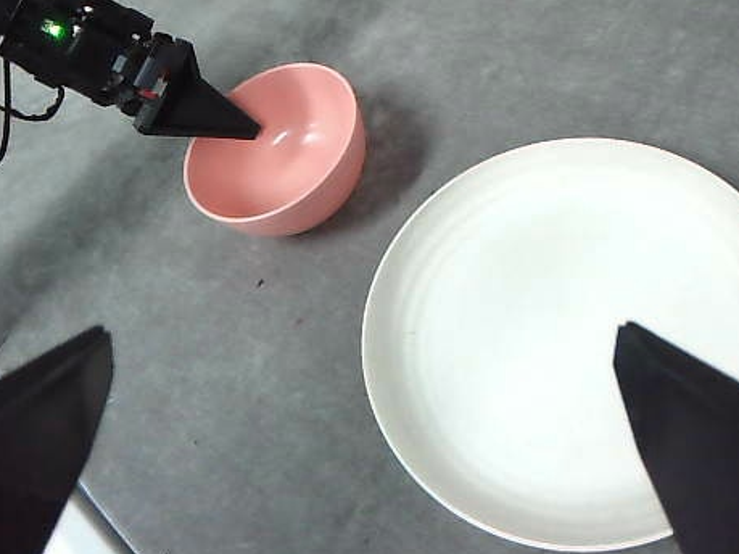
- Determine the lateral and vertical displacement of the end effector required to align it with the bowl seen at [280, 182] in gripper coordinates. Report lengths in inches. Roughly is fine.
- left: 2 in; down: 4 in
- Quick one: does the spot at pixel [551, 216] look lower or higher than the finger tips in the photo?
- higher
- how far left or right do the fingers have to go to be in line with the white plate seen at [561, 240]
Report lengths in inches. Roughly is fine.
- right: 4 in
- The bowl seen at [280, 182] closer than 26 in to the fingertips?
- yes
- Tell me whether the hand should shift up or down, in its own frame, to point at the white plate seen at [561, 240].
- down
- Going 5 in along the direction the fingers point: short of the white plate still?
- yes
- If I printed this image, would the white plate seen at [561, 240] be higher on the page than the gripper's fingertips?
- yes
